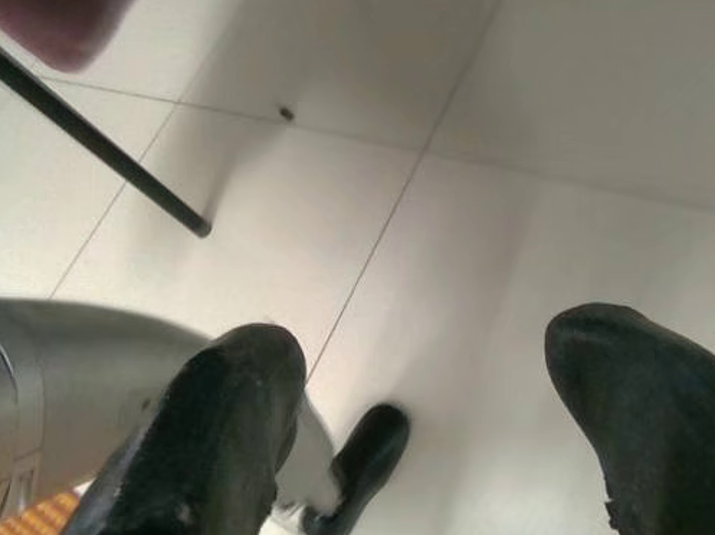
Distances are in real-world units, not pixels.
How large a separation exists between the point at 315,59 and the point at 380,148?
0.227 meters

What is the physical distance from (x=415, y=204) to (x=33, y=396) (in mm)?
641

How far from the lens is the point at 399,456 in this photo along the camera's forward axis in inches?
25.82

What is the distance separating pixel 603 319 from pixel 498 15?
36.09 inches

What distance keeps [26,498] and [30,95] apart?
513 millimetres

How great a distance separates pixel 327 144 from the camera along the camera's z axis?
91.3cm

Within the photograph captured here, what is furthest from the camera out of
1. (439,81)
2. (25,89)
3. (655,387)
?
(439,81)

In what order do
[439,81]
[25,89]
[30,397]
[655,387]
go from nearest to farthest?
[655,387]
[30,397]
[25,89]
[439,81]

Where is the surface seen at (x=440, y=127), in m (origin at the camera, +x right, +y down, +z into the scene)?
(0.124, -0.207, 0.861)

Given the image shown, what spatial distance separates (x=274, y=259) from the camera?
866 mm

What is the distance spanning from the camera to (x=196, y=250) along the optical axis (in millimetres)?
919

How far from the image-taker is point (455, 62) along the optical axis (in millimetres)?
891

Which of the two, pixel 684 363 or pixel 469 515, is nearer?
pixel 684 363

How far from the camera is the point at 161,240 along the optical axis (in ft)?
3.132

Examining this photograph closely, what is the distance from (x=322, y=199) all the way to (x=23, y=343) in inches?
25.32

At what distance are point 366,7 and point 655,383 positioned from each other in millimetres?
1024

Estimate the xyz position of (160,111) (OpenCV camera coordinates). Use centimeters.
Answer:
(-35.8, -28.4, 108.0)

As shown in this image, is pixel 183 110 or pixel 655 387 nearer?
pixel 655 387

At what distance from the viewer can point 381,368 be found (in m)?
0.749

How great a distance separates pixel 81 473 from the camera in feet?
0.924

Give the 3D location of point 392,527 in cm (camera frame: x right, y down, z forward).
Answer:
(4.0, 29.8, 66.1)

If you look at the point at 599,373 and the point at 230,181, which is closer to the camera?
the point at 599,373

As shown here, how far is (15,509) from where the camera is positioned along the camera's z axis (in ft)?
0.845
